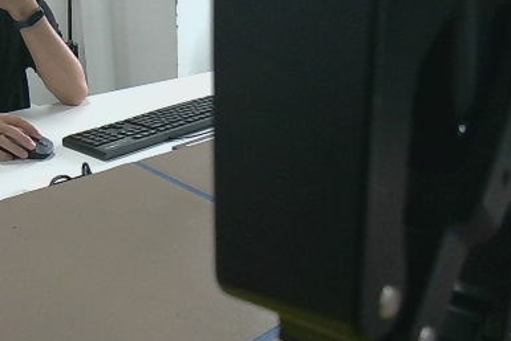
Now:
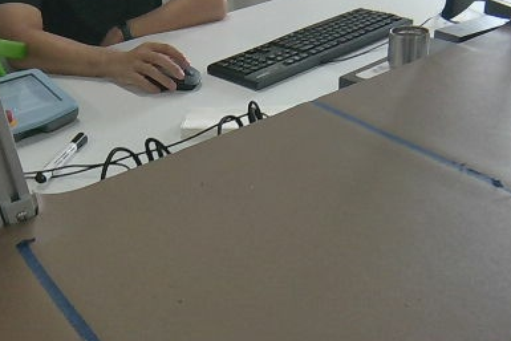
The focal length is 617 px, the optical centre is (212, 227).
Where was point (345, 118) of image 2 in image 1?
[159, 176]
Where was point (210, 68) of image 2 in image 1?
[64, 140]
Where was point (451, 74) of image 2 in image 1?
hidden
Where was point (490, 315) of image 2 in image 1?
[234, 324]
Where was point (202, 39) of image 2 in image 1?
[62, 116]
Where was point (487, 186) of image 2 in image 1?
hidden
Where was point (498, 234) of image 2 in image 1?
hidden
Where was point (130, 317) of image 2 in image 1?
out of view
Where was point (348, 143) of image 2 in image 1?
[156, 196]
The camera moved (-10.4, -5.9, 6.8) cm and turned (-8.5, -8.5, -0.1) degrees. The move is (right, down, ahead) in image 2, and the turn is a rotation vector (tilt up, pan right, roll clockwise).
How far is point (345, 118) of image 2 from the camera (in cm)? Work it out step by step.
In image 1: (159, 176)
Lens distortion: small
With the camera's turn undone = (159, 176) rotated by (8.5, 8.5, 0.1) degrees = (251, 82)
Parallax in x = 251 - 345 = -94 px
Pixels from centre = 251 - 212 = 39 px
Depth = (focal length × move right - pixels from centre × move ahead) / parallax = (617 × (-10.4) - 39 × 6.8) / (-94) = (-6416.8 - 265.2) / (-94) = -6682 / (-94) = 71.1 cm
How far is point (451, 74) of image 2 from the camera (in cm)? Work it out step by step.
In image 1: hidden, so can't triangulate
Depth by eye ≈ 79.7 cm
